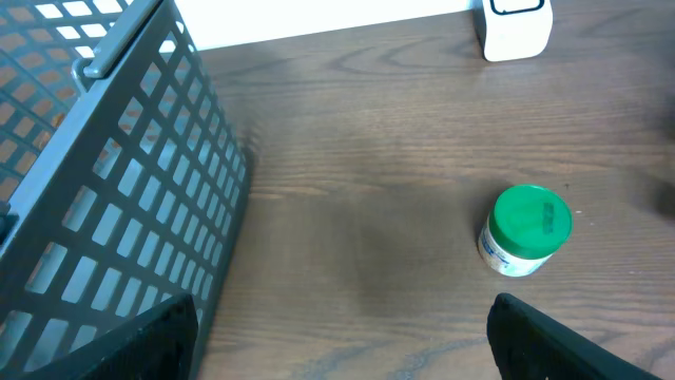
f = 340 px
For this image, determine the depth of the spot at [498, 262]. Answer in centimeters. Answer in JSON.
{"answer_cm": 34.5}
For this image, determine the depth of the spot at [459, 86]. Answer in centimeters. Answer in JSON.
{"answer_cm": 50.6}
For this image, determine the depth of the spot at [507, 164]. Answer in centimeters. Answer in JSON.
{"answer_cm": 43.0}
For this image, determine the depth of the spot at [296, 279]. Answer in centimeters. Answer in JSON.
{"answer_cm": 40.1}
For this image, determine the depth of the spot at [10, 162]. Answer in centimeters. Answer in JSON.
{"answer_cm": 37.6}
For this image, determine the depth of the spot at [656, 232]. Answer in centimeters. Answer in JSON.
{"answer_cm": 36.1}
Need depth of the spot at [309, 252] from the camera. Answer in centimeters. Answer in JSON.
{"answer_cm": 41.4}
